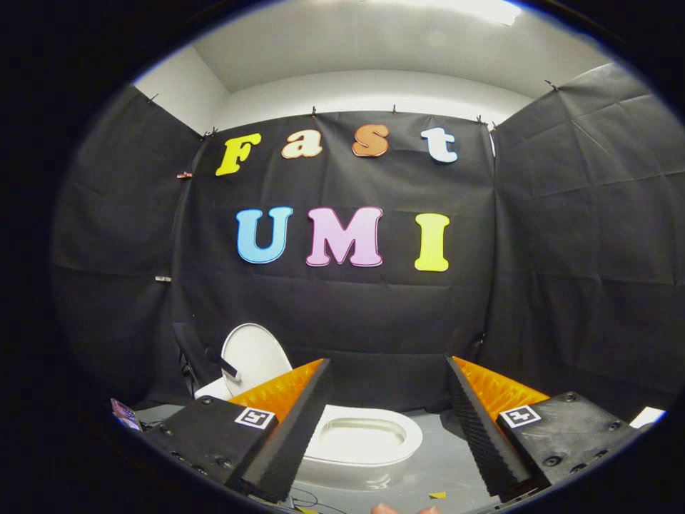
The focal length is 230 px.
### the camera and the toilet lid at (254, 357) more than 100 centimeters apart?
nope

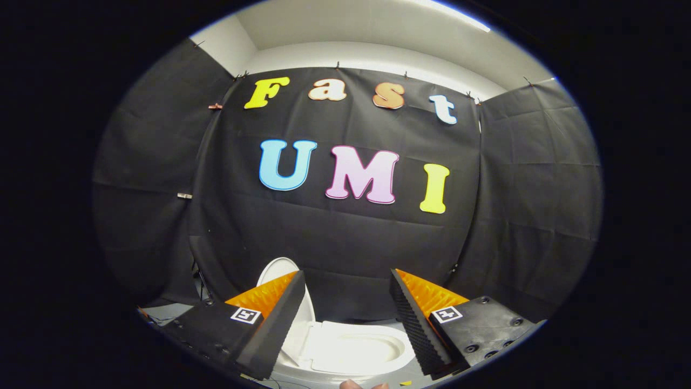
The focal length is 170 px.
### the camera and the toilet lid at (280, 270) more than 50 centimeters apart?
nope

